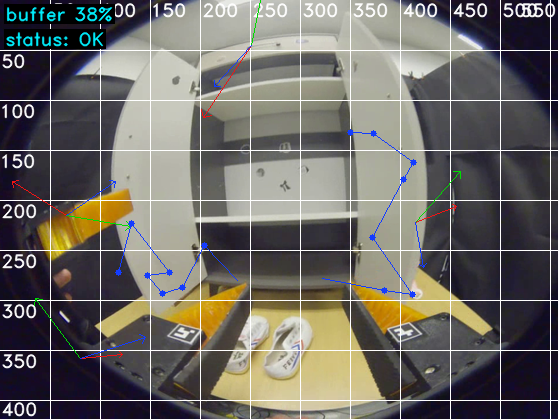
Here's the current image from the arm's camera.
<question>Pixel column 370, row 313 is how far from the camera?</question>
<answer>3.5 inches.</answer>
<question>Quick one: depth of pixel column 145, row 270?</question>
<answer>12.3 inches.</answer>
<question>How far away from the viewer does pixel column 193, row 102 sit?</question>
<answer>18.9 inches.</answer>
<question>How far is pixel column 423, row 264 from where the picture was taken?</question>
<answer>35.2 inches.</answer>
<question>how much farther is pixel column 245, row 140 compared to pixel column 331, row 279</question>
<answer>10.5 inches.</answer>
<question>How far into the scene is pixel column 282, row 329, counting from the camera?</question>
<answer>14.3 inches.</answer>
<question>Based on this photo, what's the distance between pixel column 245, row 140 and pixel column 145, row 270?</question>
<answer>25.6 inches.</answer>
